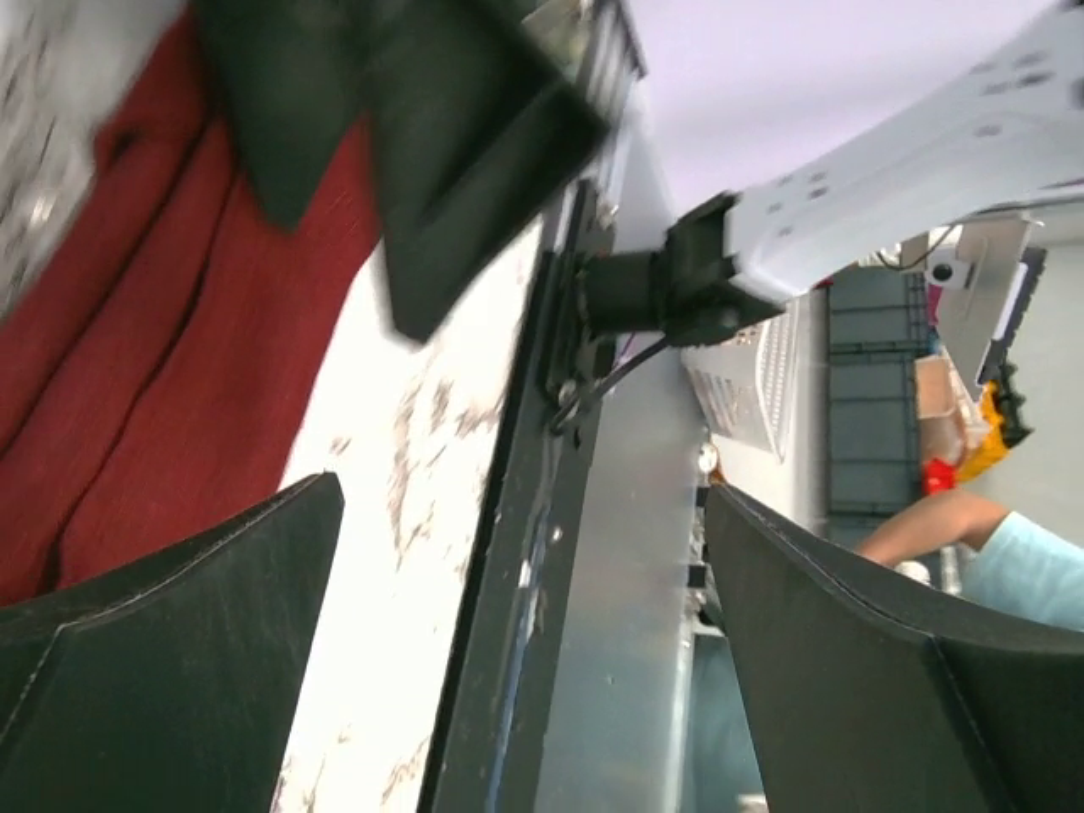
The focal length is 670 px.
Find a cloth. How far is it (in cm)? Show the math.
Location: (166, 339)
Edge pixels: (39, 280), (302, 416)
Size in the image = sqrt((302 - 39)^2 + (416 - 280)^2) = 296 px
Real size: about 8.8 cm
Distance = focal length * real size / size in the image = 670 * 8.8 / 296 = 19.9 cm
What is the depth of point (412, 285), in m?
0.170
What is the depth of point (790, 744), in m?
0.097
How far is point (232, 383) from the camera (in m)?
0.211
